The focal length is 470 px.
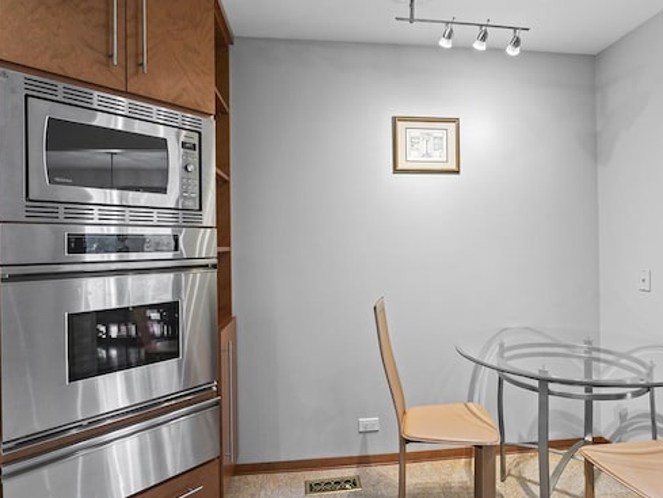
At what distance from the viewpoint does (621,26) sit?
99.7 inches

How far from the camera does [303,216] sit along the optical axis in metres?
2.80

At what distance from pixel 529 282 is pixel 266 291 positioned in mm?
1644

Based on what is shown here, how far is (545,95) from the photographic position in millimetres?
2897

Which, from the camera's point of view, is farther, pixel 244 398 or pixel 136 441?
pixel 244 398

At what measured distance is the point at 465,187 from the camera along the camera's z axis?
286cm

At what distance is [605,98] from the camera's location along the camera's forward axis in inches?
112

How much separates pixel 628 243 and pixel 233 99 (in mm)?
2483

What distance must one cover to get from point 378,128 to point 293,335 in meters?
1.34

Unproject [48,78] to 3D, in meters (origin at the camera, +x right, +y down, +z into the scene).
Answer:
(-0.99, -0.60, 1.72)

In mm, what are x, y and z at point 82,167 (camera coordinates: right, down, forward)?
(-912, -300, 1794)

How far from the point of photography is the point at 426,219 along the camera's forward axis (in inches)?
112

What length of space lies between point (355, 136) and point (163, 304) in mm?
1474

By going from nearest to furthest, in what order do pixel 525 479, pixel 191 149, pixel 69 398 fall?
pixel 69 398
pixel 191 149
pixel 525 479

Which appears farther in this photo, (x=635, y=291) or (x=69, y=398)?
(x=635, y=291)

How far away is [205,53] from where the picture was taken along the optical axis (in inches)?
86.0

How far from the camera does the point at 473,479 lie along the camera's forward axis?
245 cm

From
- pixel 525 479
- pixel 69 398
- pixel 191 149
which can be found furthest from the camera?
pixel 525 479

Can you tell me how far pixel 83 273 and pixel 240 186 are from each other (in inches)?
45.3

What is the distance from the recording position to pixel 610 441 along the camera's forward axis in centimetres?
282

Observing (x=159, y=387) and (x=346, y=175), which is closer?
(x=159, y=387)

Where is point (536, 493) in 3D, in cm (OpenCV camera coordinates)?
(108, 129, 241)

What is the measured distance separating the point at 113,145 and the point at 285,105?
1.16 m
